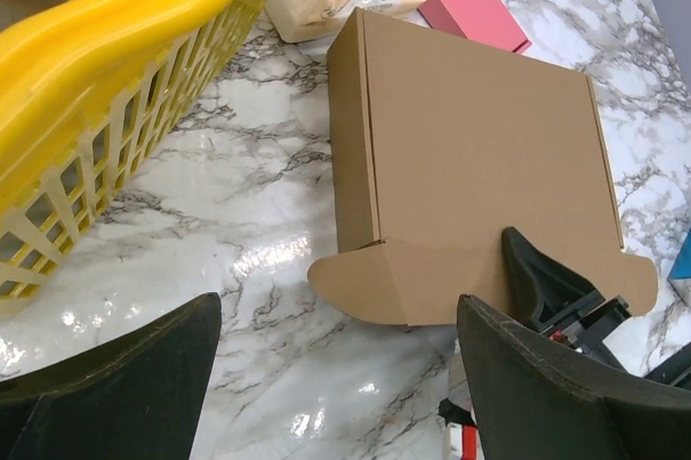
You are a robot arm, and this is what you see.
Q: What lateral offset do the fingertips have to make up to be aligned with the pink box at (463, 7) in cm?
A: It comes to 11.2 cm right.
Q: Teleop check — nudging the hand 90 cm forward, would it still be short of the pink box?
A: no
